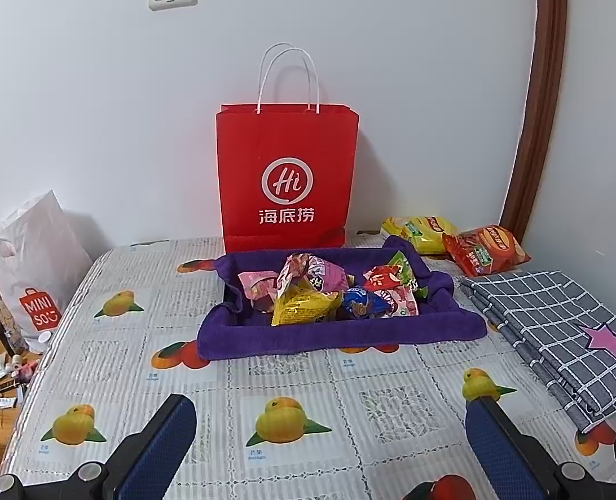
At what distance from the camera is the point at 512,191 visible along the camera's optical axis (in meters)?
0.78

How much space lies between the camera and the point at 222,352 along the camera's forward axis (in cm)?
40.4

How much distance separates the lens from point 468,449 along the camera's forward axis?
28.5 cm

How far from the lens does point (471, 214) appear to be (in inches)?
32.04

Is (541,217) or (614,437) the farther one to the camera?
(541,217)

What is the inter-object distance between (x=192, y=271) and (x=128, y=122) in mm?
324

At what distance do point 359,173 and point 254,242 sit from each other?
268 millimetres

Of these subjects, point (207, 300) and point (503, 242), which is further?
point (503, 242)

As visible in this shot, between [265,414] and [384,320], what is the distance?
0.19m

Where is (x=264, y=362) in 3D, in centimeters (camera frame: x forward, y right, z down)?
(40.8, -5.5, 13.7)

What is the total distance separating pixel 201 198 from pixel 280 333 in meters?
0.39

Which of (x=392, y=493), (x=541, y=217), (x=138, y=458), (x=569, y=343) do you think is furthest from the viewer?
(x=541, y=217)

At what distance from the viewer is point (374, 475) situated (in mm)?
267

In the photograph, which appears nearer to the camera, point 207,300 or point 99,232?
point 207,300

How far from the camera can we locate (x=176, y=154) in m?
0.63

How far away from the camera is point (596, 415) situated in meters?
0.28

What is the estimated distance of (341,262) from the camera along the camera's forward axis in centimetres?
60.9

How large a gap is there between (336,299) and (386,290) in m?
0.09

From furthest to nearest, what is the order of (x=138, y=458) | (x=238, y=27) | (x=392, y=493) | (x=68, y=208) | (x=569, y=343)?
(x=68, y=208)
(x=238, y=27)
(x=569, y=343)
(x=392, y=493)
(x=138, y=458)

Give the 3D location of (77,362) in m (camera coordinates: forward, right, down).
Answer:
(0.381, -0.322, 0.139)

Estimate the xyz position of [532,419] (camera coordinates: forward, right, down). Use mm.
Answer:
(311, 268, 192)

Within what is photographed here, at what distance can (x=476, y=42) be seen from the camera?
1.953 ft

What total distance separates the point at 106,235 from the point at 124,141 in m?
0.21
